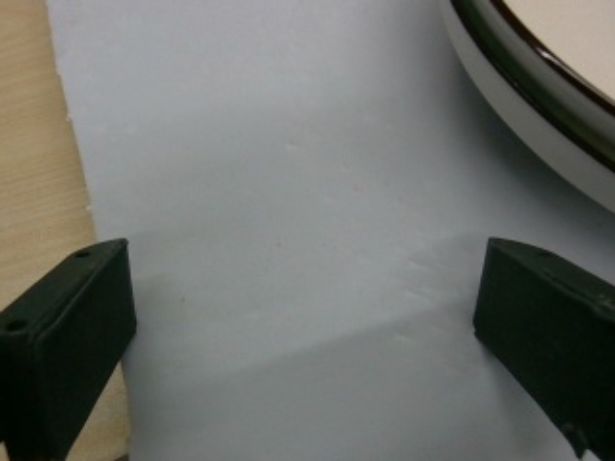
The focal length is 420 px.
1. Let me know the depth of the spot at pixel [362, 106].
5 inches.
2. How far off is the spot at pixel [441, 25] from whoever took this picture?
6 inches from the camera.
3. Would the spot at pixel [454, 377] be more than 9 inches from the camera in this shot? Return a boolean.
False
